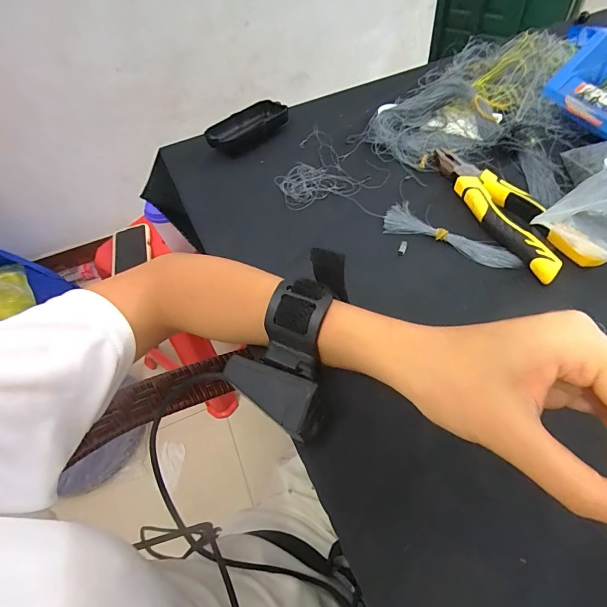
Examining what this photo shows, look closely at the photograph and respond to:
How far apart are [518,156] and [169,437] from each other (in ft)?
3.349

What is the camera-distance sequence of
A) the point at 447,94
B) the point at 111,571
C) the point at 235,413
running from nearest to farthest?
the point at 111,571 < the point at 447,94 < the point at 235,413

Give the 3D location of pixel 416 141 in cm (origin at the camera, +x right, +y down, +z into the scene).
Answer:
(13.1, -18.8, 41.6)

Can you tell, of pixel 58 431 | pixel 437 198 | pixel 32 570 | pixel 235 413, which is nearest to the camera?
pixel 32 570

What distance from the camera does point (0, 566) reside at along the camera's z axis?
0.169 m

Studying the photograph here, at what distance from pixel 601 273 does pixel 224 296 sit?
0.291 m

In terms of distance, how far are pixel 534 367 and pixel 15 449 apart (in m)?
0.270

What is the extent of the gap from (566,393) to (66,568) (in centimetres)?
26.4

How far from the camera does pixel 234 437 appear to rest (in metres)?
1.025

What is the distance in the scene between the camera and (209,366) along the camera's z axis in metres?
0.371

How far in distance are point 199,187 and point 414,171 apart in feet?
0.809

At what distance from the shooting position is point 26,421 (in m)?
0.209

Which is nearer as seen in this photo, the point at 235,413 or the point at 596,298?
the point at 596,298

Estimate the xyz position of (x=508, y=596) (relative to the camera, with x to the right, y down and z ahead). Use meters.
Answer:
(0.100, 0.143, 0.176)

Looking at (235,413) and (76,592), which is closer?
(76,592)

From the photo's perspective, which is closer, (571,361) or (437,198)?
(571,361)

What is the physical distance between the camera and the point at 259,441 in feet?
3.348

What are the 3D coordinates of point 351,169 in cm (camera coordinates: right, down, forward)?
(5.5, -15.2, 40.7)

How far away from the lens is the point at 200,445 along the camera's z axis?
101.0cm

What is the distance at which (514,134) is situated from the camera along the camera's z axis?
0.377m

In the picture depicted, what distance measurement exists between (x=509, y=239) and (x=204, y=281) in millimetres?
252

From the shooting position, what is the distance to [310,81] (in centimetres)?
127.9

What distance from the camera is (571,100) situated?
389mm
